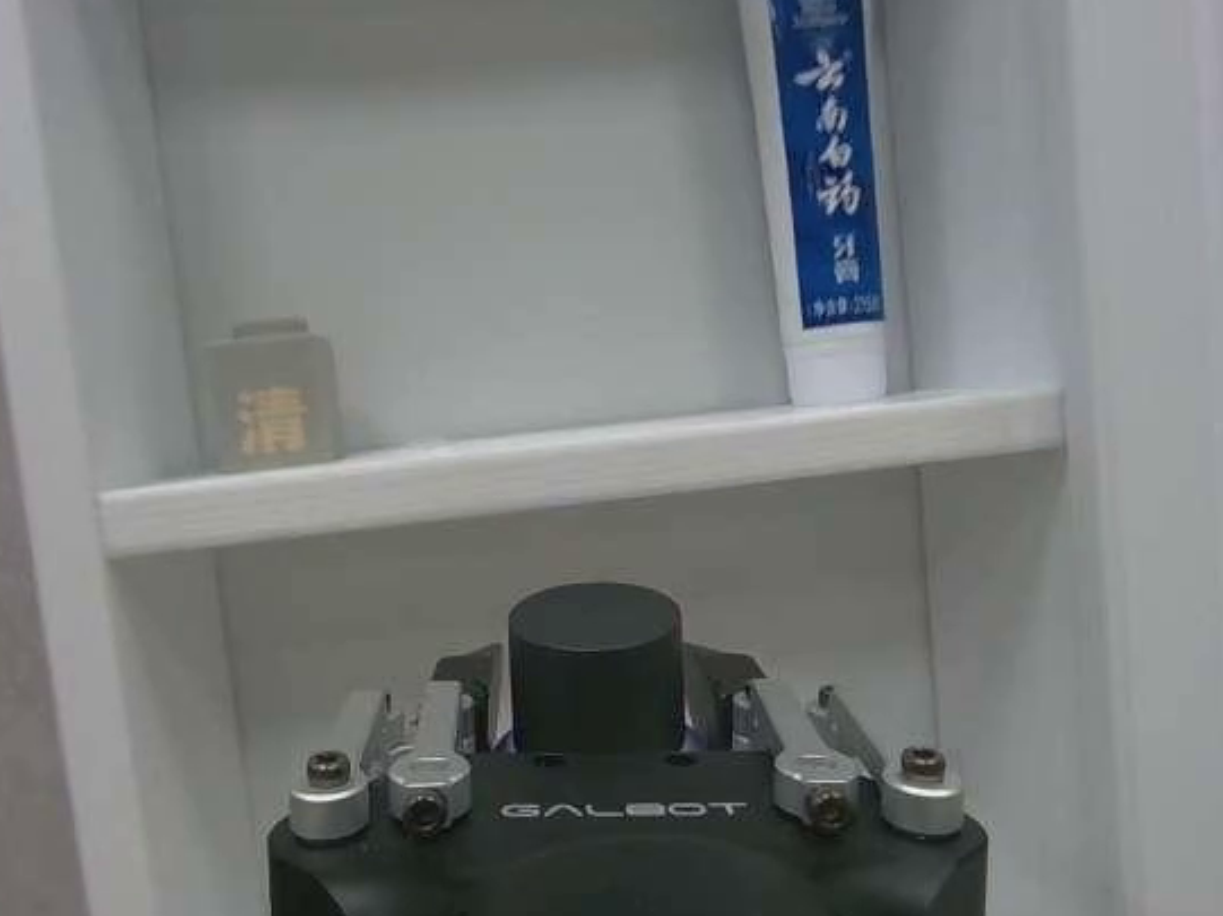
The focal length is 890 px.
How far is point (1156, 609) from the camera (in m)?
0.236
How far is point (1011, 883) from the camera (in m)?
0.303
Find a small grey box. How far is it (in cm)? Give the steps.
Position in the image: (270, 374)
Edge pixels: (208, 401), (336, 388)
Size in the image = sqrt((336 - 208)^2 + (401 - 388)^2) = 129 px
Physical size ≈ 3.8 cm
Depth = focal length * physical size / size in the image = 890 * 3.8 / 129 = 26.2 cm
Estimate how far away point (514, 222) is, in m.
0.316
